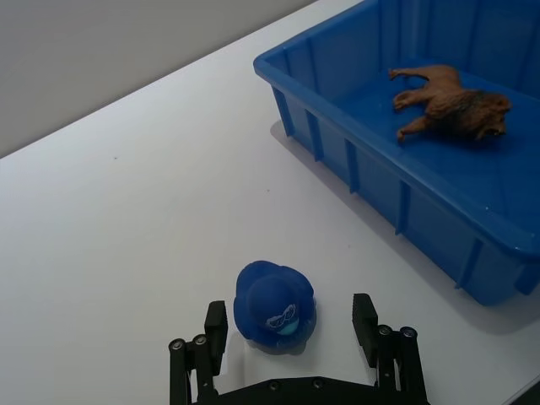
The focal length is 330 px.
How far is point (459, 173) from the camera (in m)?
0.222
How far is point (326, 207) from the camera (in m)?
0.236
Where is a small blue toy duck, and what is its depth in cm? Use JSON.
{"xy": [274, 305], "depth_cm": 15.3}
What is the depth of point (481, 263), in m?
0.150
